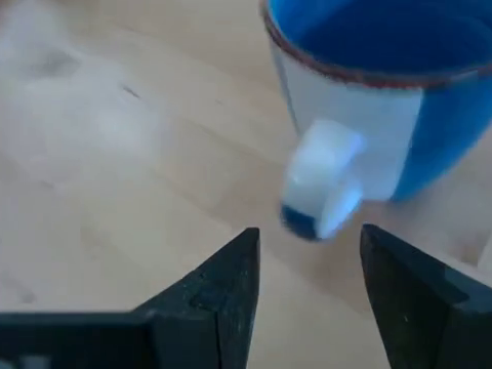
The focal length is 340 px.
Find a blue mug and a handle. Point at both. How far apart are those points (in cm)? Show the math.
Blue mug: pixel (386, 141), depth ≈ 10.8 cm
Handle: pixel (323, 189), depth ≈ 10.5 cm
Offset in the image plane ≈ 2.6 cm
Depth offset = 10.8 - 10.5 = 0.3 cm
Straight-line distance = sqrt(offset in the image plane^2 + depth offset^2) = sqrt(2.6^2 + 0.3^2) = 2.6 cm
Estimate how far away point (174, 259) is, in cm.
19.0
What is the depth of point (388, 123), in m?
0.100
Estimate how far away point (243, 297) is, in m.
0.073
